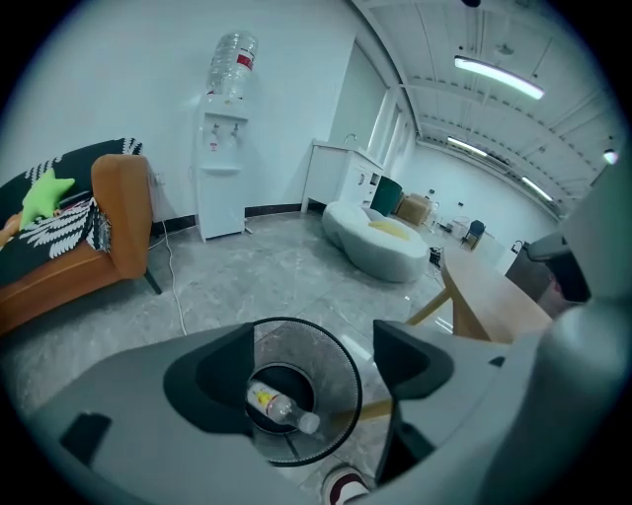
Q: Please tell me the depth of the point at x=276, y=149 as seen from the camera.
A: 1120 millimetres
Q: Is the point at x=201, y=299 at less than 200 millimetres from the camera?
A: no
Q: As seen in the photo, which lies farther from the camera: the point at x=197, y=223 or the point at x=281, y=142?
A: the point at x=281, y=142
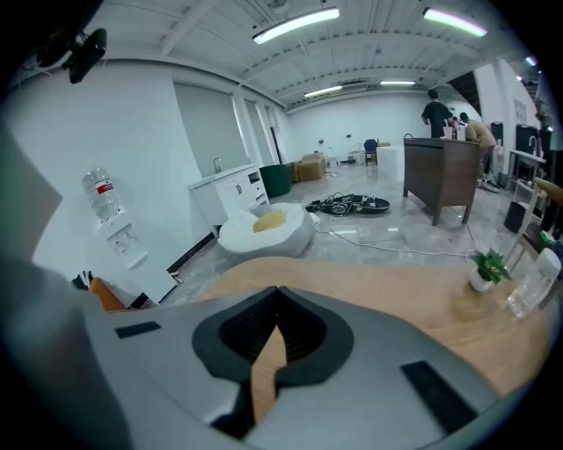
Q: Please tell me the depth of the point at x=232, y=179 as seen from the camera.
A: 1569 millimetres
Q: Is the point at x=243, y=102 at less than 5900 millimetres from the camera?
A: yes
Q: As seen in the photo, which lies farther from the camera: the point at x=235, y=109 or the point at x=282, y=240?
A: the point at x=235, y=109
